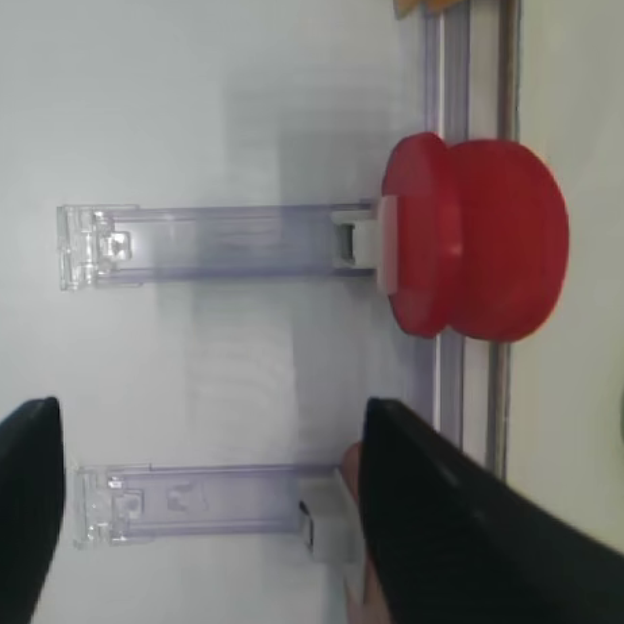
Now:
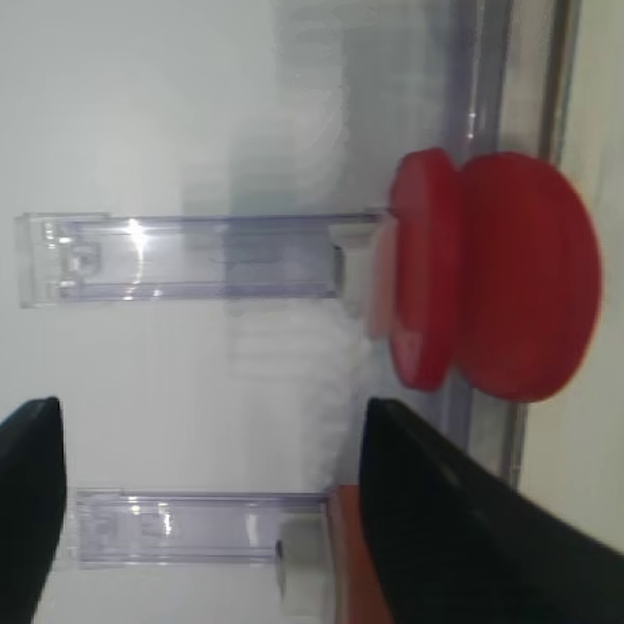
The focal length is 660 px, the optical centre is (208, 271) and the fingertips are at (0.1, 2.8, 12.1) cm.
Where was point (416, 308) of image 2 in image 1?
[418, 270]
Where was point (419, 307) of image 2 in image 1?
[420, 268]
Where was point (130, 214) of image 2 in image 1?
[156, 206]
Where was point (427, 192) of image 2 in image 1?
[426, 166]
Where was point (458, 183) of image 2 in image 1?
[450, 159]
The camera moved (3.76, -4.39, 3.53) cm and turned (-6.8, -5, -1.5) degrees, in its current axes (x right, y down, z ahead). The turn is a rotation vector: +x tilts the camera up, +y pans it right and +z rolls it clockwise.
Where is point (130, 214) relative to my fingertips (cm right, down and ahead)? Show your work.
Match in image 1: (156, 206)
Lens distortion: small
Corrected for the turn = (156, 206) rotated by (6.8, 5, 1.5) degrees = (216, 125)
Parallax in y = 125 - 214 = -89 px
Pixels from centre = 125 - 271 = -146 px
Depth = (focal length · move down - pixels from centre · move ahead) / parallax = (660 · (-4.39) - (-146) · 3.53) / (-89) = (-2897.4 - (-515.38)) / (-89) = -2382.02 / (-89) = 26.8 cm
Right of the camera = (x - centre x) · depth / focal length = (130 - 208) · 26.8 / 660 = -3.2 cm
Down from the camera = (y - centre y) · depth / focal length = (214 - 271) · 26.8 / 660 = -2.3 cm
Offset = (right, down, depth) - fingertips = (-3.2, -2.3, 26.8) - (0.1, 2.8, 12.1) = (-3.3, -5.1, 14.7) cm
Would closing now pinch that exact spot? no
